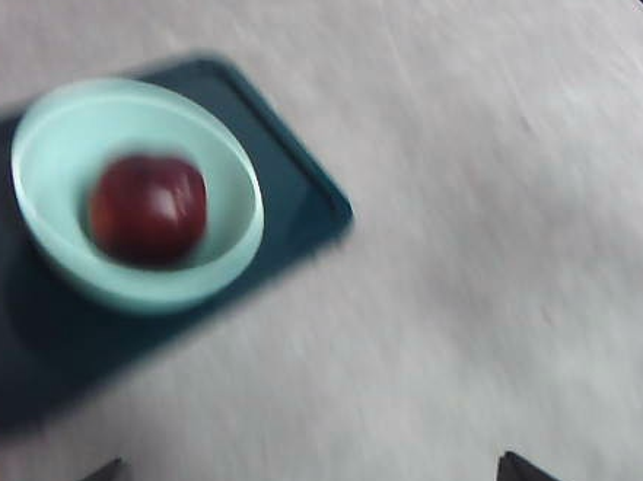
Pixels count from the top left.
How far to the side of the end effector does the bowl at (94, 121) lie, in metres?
0.121 metres left.

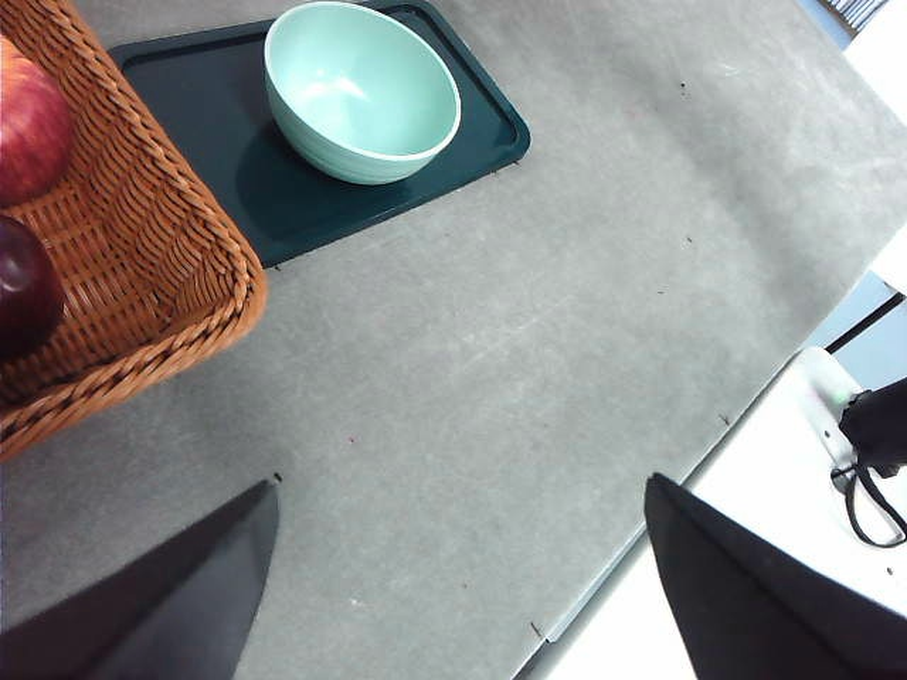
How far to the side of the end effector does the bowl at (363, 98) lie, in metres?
0.071 metres left.

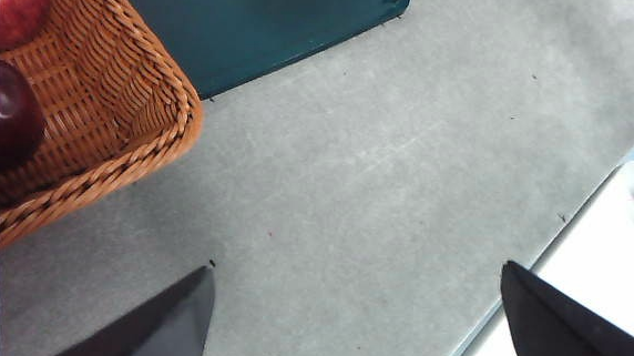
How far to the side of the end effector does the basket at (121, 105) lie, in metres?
0.152 metres left.

